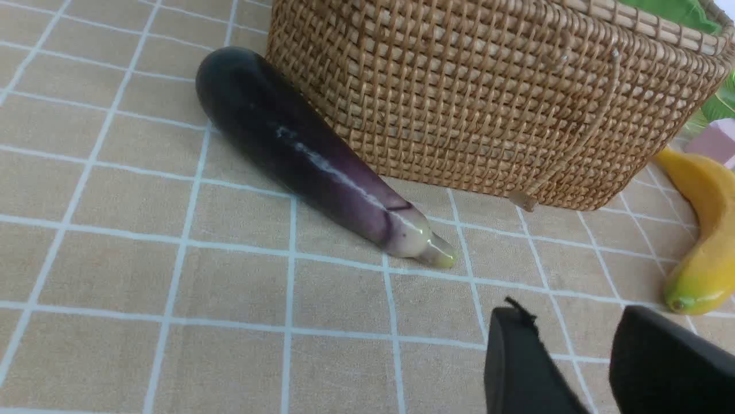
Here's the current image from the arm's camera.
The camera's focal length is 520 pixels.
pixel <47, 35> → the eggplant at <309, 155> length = 18.0 cm
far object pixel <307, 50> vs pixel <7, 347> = Pixel <307, 50>
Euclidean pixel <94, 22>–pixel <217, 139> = 12.0 cm
